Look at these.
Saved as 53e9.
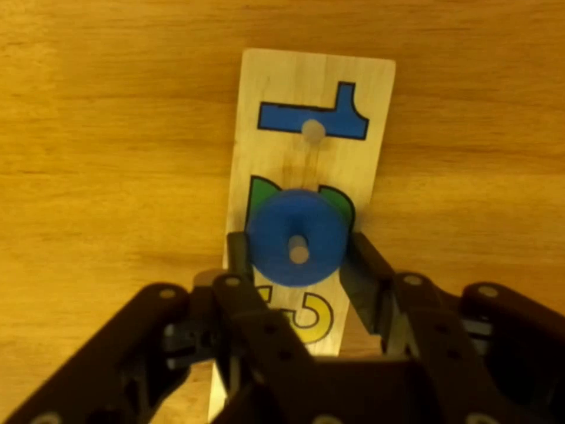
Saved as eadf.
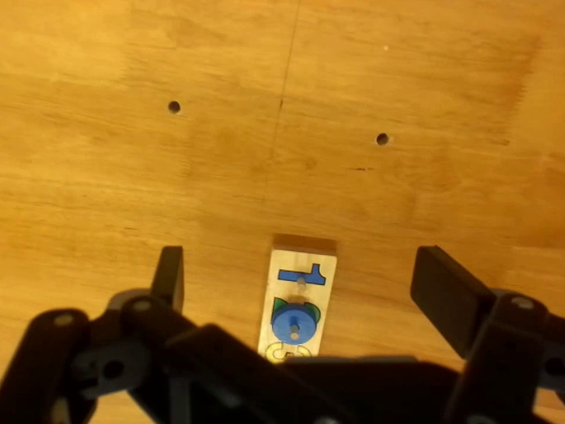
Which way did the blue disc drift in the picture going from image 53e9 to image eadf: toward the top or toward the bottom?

Toward the bottom.

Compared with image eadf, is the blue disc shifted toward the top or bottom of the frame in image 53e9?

Top.

